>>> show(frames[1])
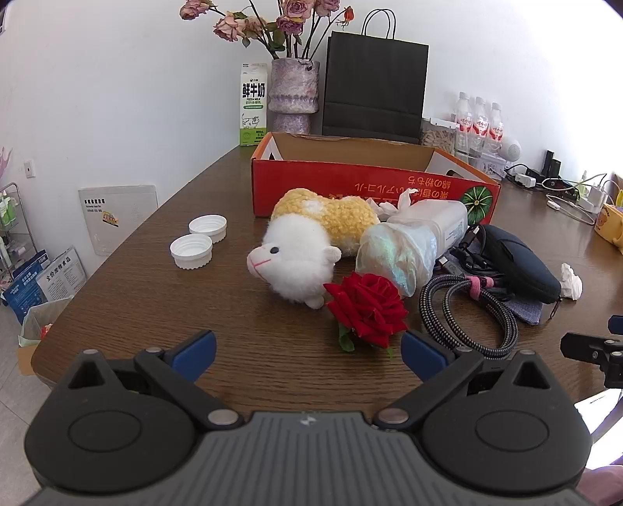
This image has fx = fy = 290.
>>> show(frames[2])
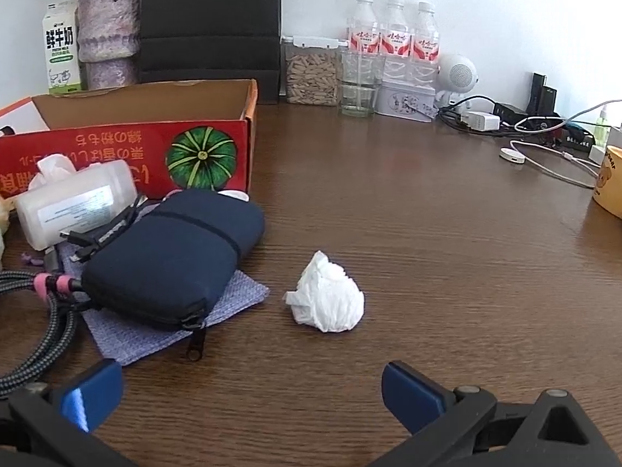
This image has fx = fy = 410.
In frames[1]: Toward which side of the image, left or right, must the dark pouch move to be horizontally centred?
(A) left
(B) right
A
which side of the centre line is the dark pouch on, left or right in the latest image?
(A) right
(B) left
B
